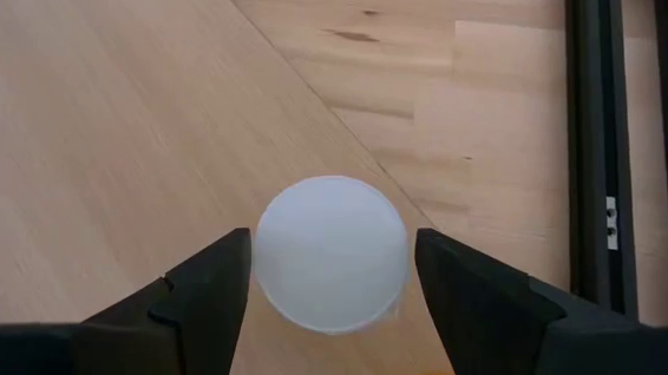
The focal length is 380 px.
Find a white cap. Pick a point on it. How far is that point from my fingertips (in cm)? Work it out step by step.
Where the fingertips would meet: at (337, 242), depth: about 10.9 cm
White cap: at (332, 244), depth: about 10.5 cm
Ahead = object depth - fingertip depth = 10.5 - 10.9 = -0.4 cm
Right of the fingertips: about -0.2 cm
Down from the fingertips: about 0.0 cm
Straight-line distance = sqrt(ahead^2 + right^2 + down^2) = sqrt((-0.4)^2 + (-0.2)^2 + 0.0^2) = 0.4 cm
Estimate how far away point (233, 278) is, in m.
0.09
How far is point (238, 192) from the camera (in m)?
0.18
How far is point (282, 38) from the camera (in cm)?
25.1
